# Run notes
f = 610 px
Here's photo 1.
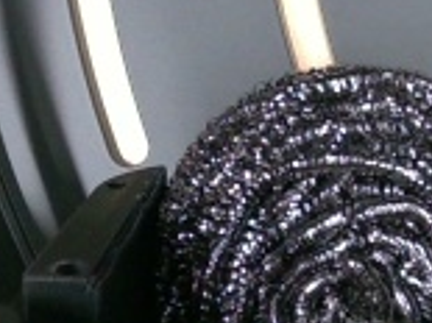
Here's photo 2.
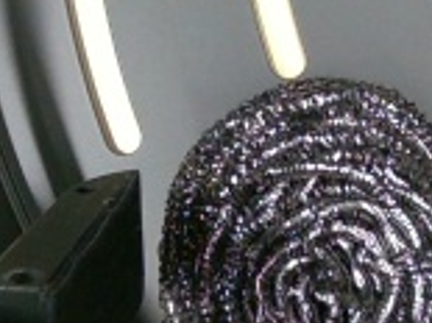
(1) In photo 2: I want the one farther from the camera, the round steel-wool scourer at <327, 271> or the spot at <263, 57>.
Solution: The farther one is the spot at <263, 57>.
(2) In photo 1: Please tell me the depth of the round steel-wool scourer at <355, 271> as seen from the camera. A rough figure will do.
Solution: About 65 millimeters.
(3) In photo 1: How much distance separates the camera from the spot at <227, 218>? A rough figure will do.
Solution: About 71 millimeters from the camera.
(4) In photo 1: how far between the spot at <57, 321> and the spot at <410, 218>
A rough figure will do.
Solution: Roughly 40 millimeters in a straight line.
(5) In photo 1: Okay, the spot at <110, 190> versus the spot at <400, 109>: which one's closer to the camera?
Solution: the spot at <400, 109>
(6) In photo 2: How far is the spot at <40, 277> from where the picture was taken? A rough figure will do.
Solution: Roughly 69 millimeters.
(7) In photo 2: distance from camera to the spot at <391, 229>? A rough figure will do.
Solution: 95 millimeters or so.
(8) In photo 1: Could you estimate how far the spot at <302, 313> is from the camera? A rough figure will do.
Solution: Roughly 66 millimeters.
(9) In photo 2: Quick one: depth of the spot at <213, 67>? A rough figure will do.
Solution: 137 millimeters from the camera.
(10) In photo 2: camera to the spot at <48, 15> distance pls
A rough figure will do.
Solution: Close to 140 millimeters.
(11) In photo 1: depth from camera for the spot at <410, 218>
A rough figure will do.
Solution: Estimated at 64 millimeters.
